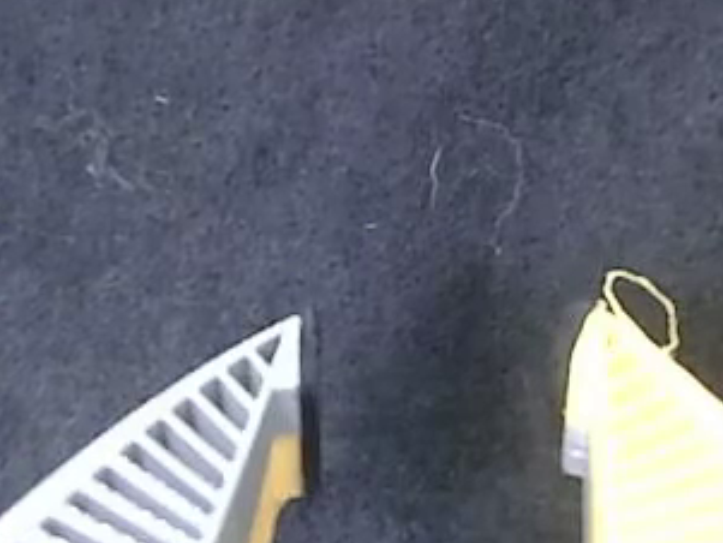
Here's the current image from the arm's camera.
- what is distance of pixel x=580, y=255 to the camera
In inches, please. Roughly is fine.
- Approximately 6in.
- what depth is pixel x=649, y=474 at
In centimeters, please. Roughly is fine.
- 10cm, roughly.
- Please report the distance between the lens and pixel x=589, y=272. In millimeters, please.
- Around 143mm.
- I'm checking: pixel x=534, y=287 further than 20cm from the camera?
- no
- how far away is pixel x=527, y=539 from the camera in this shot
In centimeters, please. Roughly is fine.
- Maybe 14cm.
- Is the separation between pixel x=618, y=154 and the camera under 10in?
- yes
